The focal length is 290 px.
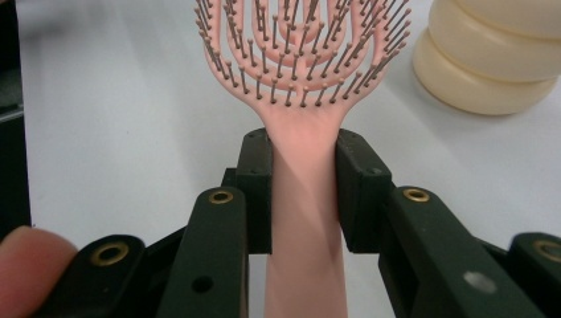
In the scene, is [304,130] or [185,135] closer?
[304,130]

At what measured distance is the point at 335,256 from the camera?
0.090 m

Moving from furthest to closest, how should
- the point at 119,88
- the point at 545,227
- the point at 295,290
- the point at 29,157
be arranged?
the point at 119,88
the point at 29,157
the point at 545,227
the point at 295,290

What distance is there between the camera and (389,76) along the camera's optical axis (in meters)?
0.248

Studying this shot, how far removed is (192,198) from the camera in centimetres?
18.5

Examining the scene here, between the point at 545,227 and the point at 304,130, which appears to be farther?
the point at 545,227

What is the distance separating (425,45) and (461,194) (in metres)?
0.119

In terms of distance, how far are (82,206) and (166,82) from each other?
0.384ft

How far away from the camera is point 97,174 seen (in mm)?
196

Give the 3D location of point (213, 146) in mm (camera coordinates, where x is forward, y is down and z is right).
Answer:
(208, -9, -48)

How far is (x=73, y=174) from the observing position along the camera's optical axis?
19.6cm

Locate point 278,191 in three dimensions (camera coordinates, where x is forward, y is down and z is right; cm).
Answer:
(9.2, 1.0, 0.0)

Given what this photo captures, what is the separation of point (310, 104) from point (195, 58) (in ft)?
0.660

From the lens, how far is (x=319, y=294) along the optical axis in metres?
0.086

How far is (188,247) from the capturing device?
5.6 cm

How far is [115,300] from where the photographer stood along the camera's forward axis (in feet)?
0.157

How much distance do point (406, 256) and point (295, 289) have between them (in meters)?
0.036

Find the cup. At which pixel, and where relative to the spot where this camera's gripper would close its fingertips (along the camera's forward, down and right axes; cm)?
[503,60], offset (6.8, -6.9, 13.3)
